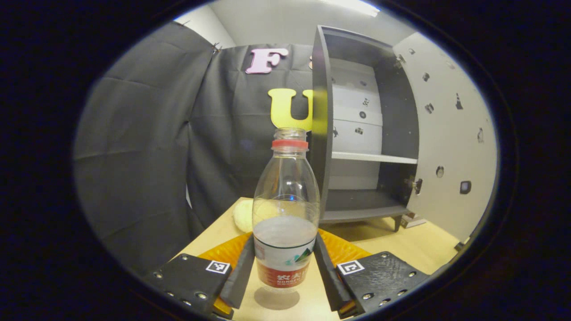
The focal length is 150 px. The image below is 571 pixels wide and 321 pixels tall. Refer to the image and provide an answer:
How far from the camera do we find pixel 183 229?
0.664 m

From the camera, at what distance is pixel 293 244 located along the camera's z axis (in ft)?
0.290

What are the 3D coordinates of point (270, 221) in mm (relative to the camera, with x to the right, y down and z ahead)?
(-10, 48, 94)

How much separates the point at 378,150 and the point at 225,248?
840 millimetres

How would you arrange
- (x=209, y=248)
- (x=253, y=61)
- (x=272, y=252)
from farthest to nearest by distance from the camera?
(x=253, y=61) > (x=209, y=248) > (x=272, y=252)

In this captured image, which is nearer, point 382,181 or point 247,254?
point 247,254

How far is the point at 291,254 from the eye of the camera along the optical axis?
3.45 inches

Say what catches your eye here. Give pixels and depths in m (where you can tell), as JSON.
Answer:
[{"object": "pale round coaster", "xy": [243, 215], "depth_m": 0.455}, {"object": "dark cabinet", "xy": [357, 133], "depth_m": 0.679}, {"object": "white shelf", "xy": [372, 157], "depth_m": 0.364}, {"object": "wooden table", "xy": [402, 242]}, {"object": "clear plastic bottle", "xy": [286, 210]}]

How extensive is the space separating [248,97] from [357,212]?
92.3 centimetres

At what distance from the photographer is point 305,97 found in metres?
0.839

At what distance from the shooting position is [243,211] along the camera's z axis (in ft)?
1.542

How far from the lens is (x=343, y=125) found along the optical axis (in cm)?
67.9

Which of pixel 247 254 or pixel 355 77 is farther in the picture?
pixel 355 77

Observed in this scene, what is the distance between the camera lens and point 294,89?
0.839 metres

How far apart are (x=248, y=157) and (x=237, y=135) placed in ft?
0.557

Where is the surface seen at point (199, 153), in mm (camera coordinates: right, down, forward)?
(-551, -63, 804)

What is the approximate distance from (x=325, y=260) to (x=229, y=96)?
3.373 ft

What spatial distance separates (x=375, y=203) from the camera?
465mm
